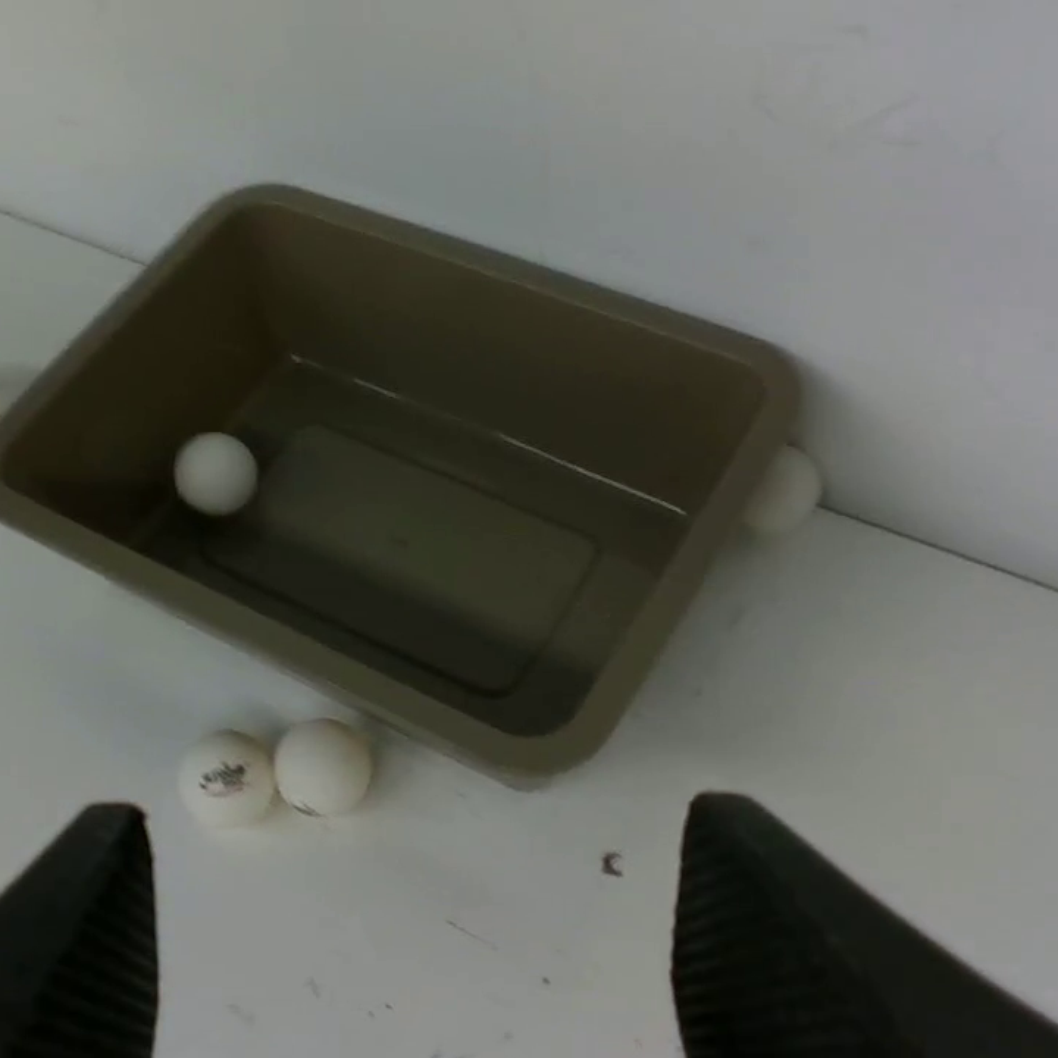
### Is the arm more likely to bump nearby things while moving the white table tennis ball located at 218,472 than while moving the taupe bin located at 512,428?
no

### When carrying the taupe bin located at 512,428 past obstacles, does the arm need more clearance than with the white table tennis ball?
yes

